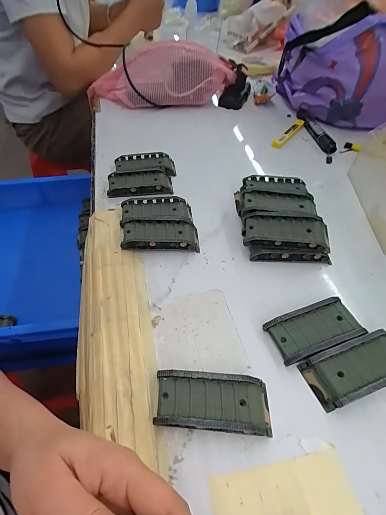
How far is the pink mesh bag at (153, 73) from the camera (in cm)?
60.5
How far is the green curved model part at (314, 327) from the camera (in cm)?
28.7
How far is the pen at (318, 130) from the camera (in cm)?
53.4
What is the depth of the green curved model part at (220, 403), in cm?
24.7
